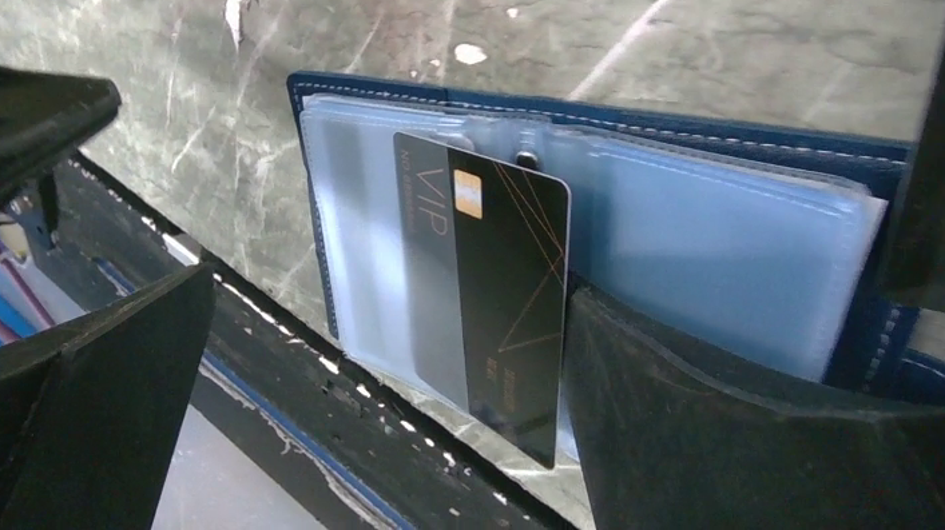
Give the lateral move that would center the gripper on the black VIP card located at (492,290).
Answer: right by 30 millimeters
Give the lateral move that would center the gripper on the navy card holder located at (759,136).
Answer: right by 76 millimeters
